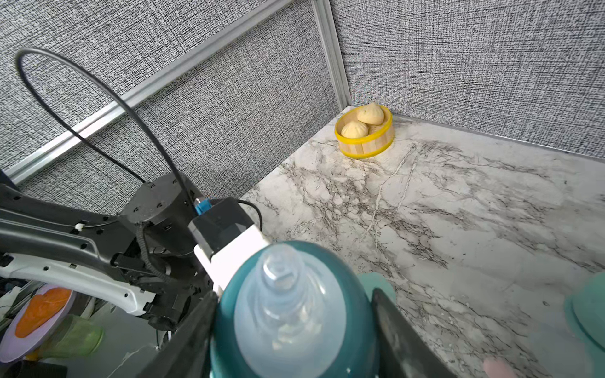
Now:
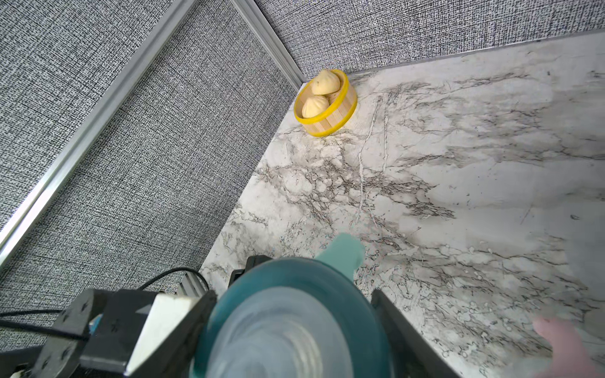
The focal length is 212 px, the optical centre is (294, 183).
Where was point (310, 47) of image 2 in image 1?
[367, 77]
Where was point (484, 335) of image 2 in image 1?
hidden
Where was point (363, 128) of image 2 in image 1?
[391, 165]
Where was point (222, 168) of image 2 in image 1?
[253, 150]
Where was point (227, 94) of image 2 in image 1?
[282, 89]
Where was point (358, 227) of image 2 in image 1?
[360, 245]
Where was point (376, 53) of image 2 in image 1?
[423, 106]
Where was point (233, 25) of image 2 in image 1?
[308, 34]
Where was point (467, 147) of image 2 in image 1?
[476, 216]
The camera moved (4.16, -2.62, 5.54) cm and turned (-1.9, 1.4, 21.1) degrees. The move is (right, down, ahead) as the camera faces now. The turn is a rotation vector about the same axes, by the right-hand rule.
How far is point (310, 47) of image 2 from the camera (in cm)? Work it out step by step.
Same point in image 1: (367, 77)
Lens distortion: small, but non-square pixels can throw off triangulation
Depth by eye ≈ 67.4 cm
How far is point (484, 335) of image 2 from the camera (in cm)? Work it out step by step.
Same point in image 1: hidden, so can't triangulate
Depth by eye ≈ 25.1 cm
